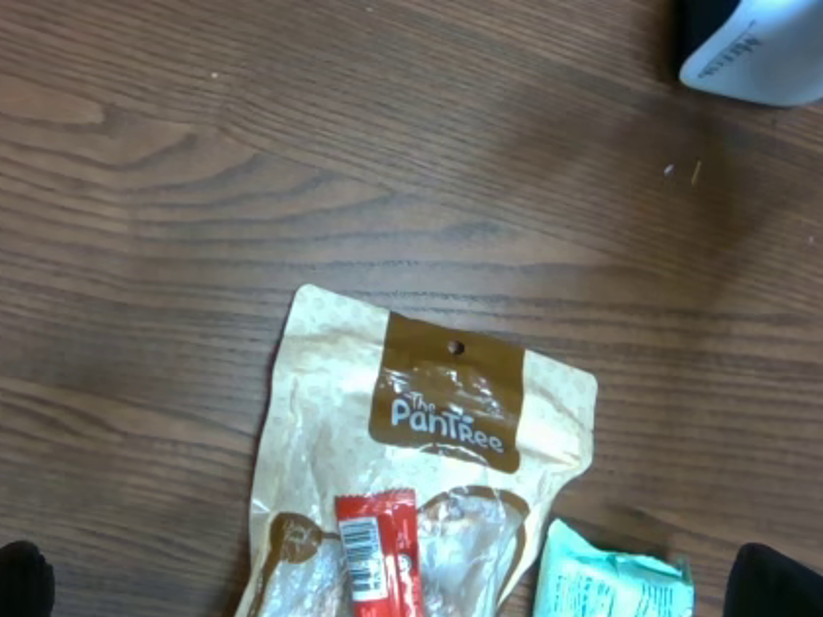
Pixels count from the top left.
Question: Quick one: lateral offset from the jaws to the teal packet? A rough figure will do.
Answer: right by 32mm

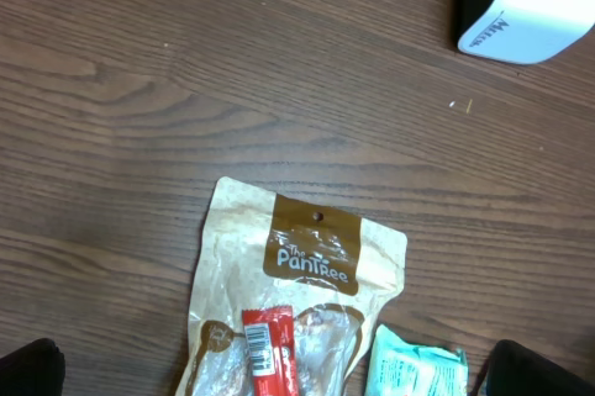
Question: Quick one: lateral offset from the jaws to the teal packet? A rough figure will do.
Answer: right by 104mm

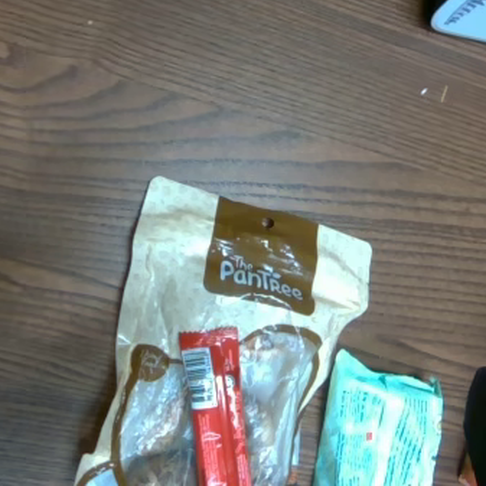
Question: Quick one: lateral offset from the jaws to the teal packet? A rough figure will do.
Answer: right by 104mm

